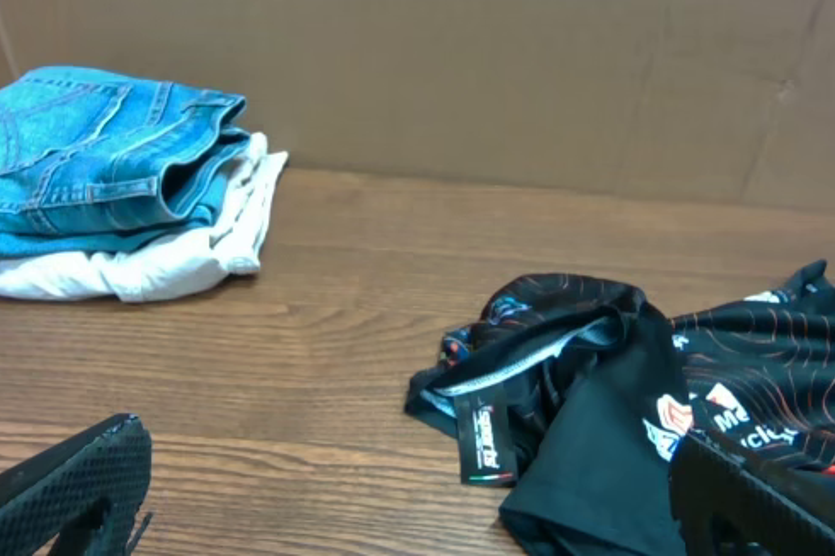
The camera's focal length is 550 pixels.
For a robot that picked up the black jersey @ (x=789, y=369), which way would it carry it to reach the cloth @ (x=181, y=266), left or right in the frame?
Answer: left
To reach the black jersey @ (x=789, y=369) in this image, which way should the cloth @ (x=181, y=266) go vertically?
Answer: down
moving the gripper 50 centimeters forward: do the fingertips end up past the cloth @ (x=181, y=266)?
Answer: yes
